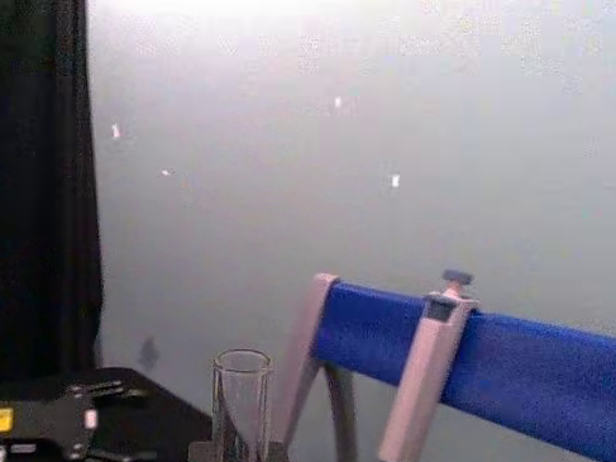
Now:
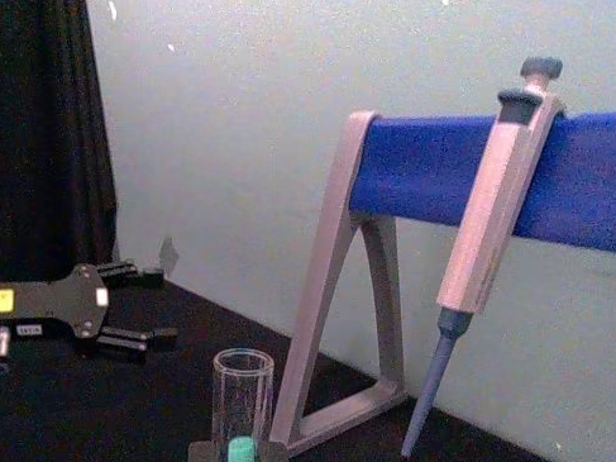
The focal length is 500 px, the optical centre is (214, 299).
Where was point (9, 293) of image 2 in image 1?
[8, 412]
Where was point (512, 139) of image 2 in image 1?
[436, 332]
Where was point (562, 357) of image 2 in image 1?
out of view
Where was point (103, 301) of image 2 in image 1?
[91, 424]
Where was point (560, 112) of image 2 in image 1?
[473, 309]
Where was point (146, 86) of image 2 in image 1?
[140, 203]
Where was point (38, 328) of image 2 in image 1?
[31, 447]
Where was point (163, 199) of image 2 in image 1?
[148, 304]
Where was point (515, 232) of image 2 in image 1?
[442, 401]
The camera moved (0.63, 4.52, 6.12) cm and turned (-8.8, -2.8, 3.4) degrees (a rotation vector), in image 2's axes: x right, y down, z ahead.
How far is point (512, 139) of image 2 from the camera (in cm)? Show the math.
In image 1: (436, 332)
Lens distortion: small
With the camera's turn undone = (436, 332) rotated by (8.8, 2.8, -3.4) degrees = (466, 241)
Parallax in y = 241 - 139 = 102 px
Pixels from centre = 241 - 299 = -58 px
Depth = (focal length * move down - pixels from centre * move ahead) / parallax = (500 * 4.52 - (-58) * 6.12) / 102 = (2260 - (-354.96)) / 102 = 2614.96 / 102 = 25.6 cm
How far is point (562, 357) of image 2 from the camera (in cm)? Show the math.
In image 1: out of view, so can't triangulate
Depth: about 38.9 cm
